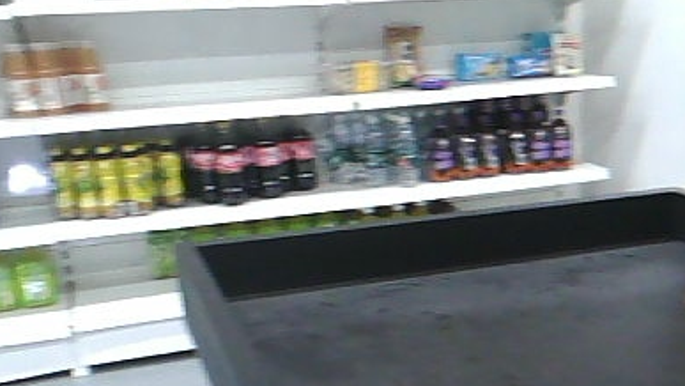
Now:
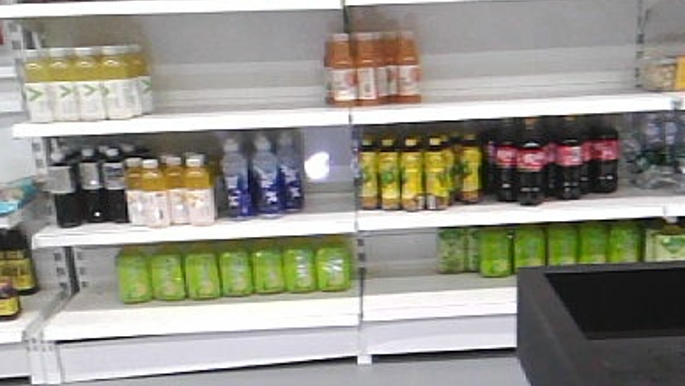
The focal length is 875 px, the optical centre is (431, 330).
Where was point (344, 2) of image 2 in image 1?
[11, 13]
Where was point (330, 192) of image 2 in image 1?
[23, 205]
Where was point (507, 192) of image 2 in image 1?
[210, 194]
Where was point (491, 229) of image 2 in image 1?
[200, 231]
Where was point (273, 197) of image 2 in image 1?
out of view
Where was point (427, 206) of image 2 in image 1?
[129, 212]
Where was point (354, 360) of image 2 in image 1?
[69, 373]
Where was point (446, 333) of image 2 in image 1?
[164, 336]
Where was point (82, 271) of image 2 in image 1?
out of view
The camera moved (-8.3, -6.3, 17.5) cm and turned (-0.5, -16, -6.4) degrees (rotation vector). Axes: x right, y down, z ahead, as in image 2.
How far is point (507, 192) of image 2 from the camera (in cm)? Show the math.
In image 1: (210, 194)
Lens distortion: small
Corrected for the turn = (210, 194) rotated by (0.5, 16, 6.4) degrees = (475, 180)
Shift in x = 475 - 507 = -32 px
Pixels from centre = 475 - 431 = 44 px
Depth = (focal length * move right - pixels from centre * move ahead) / shift = (875 * (-8.3) - 44 * 17.5) / (-32) = (-7262.5 - 770) / (-32) = -8032.5 / (-32) = 251.0 cm
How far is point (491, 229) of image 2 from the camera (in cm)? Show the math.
In image 1: (200, 231)
Lens distortion: small
Corrected for the turn = (200, 231) rotated by (0.5, 16, 6.4) degrees = (461, 215)
Shift in x = 461 - 491 = -30 px
Pixels from centre = 461 - 431 = 30 px
Depth = (focal length * move right - pixels from centre * move ahead) / shift = (875 * (-8.3) - 30 * 17.5) / (-30) = (-7262.5 - 525) / (-30) = -7787.5 / (-30) = 259.6 cm
